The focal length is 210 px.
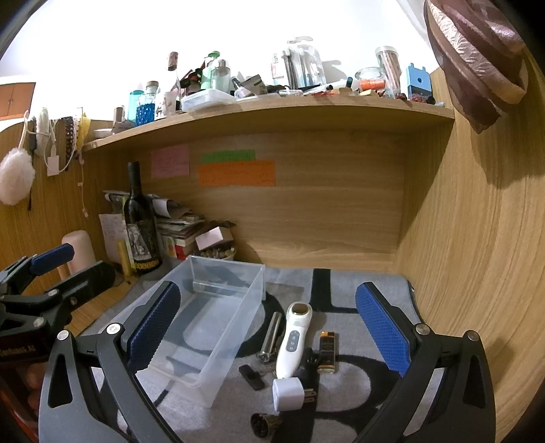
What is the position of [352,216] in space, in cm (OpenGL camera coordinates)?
(20.3, 2.3, -47.6)

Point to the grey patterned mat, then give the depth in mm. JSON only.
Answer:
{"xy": [344, 378], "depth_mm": 209}

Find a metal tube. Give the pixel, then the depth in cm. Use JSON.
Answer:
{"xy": [271, 337], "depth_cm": 28.4}

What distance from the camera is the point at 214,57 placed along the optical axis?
381 millimetres

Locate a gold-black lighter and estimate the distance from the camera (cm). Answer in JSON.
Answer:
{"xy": [328, 351], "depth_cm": 25.1}

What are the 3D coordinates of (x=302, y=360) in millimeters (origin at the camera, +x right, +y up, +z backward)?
(47, -182, -242)

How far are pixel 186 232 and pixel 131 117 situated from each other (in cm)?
33.6

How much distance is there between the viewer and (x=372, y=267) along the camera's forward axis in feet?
1.62

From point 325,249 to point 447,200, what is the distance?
322 mm

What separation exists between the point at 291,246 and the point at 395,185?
303 mm

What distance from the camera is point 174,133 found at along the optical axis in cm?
36.2

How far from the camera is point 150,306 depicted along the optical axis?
0.08 meters

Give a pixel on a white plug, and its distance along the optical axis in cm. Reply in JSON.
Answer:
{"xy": [290, 394], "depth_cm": 16.8}

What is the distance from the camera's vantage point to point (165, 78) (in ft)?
1.61

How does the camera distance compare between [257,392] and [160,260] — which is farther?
[160,260]

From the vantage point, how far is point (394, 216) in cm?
44.6

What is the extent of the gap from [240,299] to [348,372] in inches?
9.77

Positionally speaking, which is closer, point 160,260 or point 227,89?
point 227,89

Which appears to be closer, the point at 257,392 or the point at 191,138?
the point at 257,392

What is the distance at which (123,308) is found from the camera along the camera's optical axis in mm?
335

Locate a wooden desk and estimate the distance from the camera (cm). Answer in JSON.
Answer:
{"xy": [102, 307], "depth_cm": 33.5}

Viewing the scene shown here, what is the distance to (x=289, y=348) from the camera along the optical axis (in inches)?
10.16

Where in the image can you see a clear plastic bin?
[218, 344]
